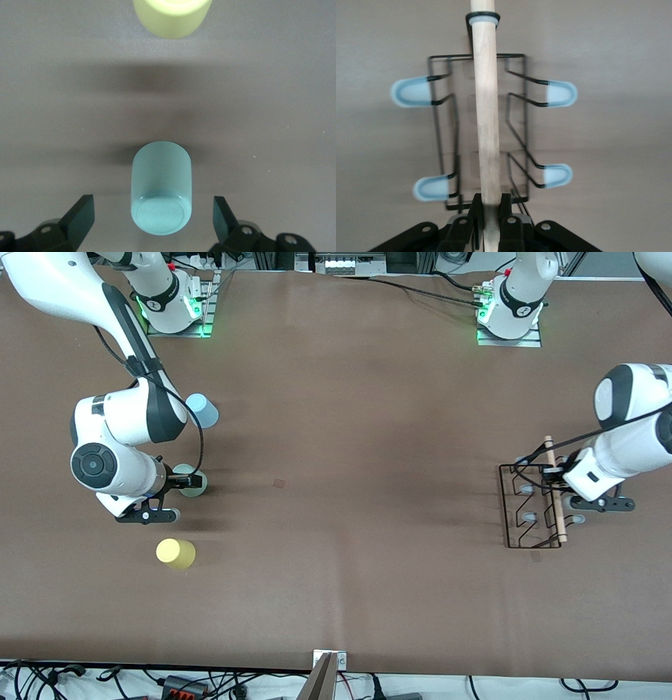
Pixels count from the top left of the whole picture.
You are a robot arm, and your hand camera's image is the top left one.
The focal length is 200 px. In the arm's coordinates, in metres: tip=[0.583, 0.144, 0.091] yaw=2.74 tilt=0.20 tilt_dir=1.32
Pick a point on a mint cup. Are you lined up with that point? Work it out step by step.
Mint cup: pixel (161, 189)
Where the gripper would land: (156, 190)
Offset right in the picture: about 0.004 m
Offset up in the picture: about 0.001 m
Picture right, in the arm's axes = (cos(yaw), sin(yaw)) = (cos(2.74), sin(2.74)) = (-0.920, 0.391)
Picture up, in the arm's axes = (-sin(yaw), cos(yaw)) = (-0.391, -0.920)
Move = offset right * picture right + offset up * picture up = 0.004 * (-0.920, 0.391) + 0.001 * (-0.391, -0.920) = (-0.004, 0.001) m
Goal = tip + move = (0.583, 0.144) + (-0.004, 0.001) = (0.579, 0.145) m
Distance to move = sqrt((-0.004)^2 + 0.001^2) = 0.004 m
Lined up (within 0.02 m)? 0.004 < 0.02, so yes
